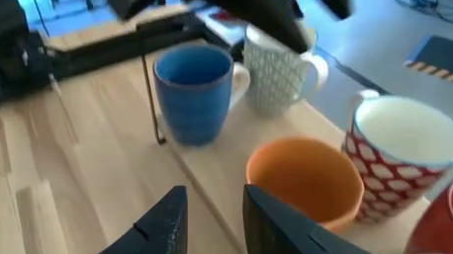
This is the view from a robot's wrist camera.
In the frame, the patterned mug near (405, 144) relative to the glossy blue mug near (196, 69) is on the right.
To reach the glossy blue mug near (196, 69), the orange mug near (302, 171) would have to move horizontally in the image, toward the left.
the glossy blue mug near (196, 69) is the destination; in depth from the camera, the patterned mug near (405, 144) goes farther
